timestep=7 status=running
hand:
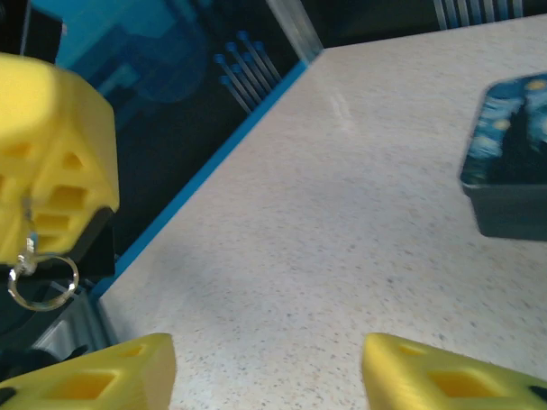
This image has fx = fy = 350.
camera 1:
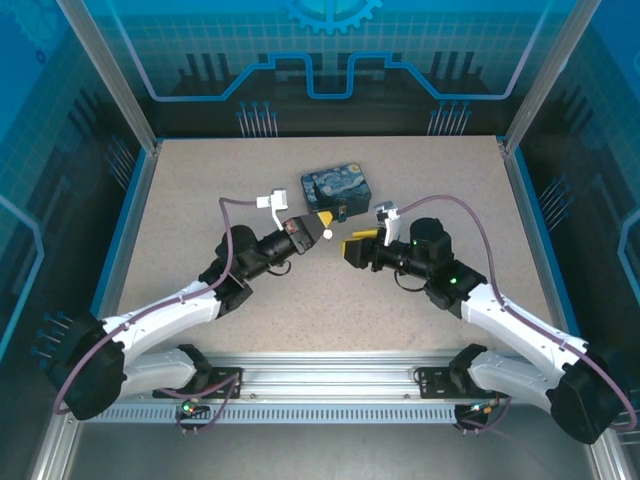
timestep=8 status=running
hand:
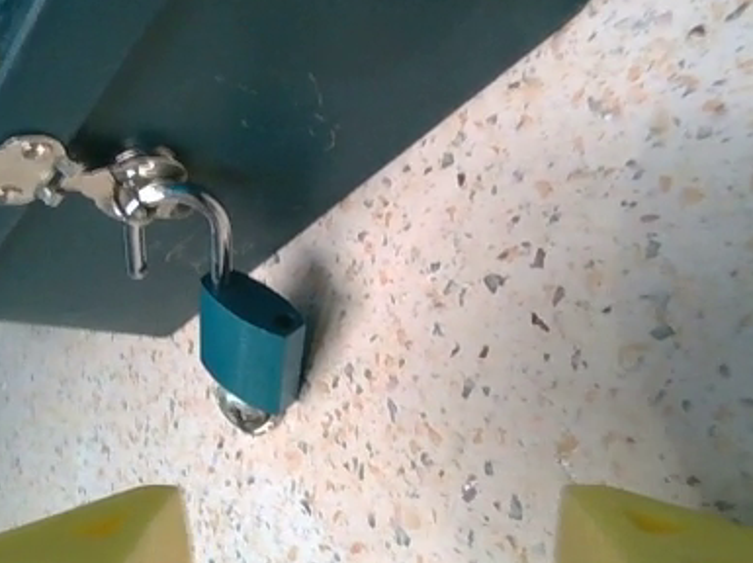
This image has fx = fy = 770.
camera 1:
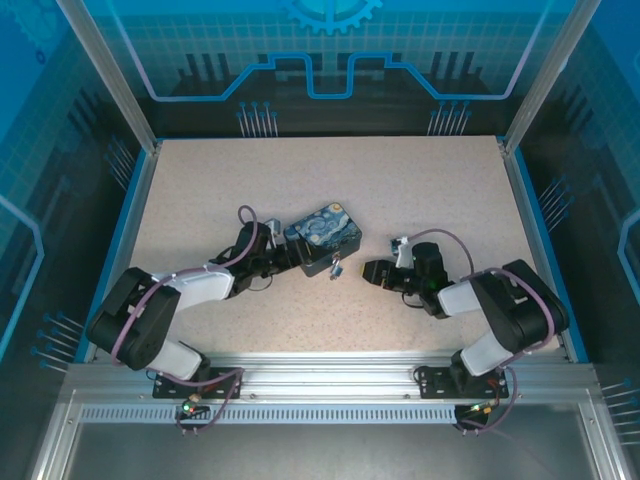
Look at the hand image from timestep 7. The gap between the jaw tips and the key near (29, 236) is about 7.6 cm.
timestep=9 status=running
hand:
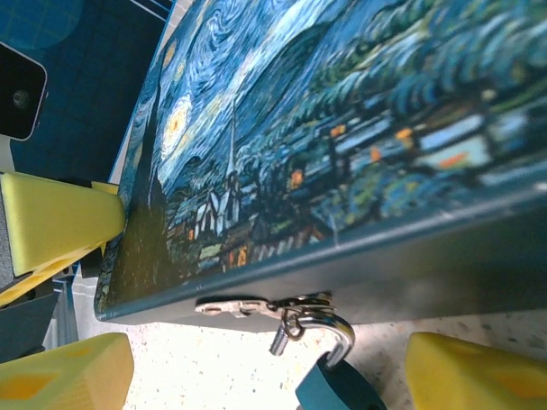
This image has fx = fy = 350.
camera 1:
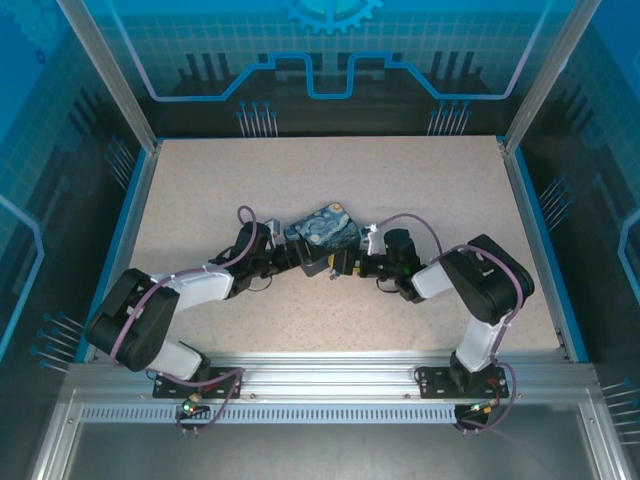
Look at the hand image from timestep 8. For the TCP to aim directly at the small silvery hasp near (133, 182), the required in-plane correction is 4.3 cm to the left and 2.0 cm up.
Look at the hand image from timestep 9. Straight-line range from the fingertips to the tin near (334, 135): 6.3 cm.
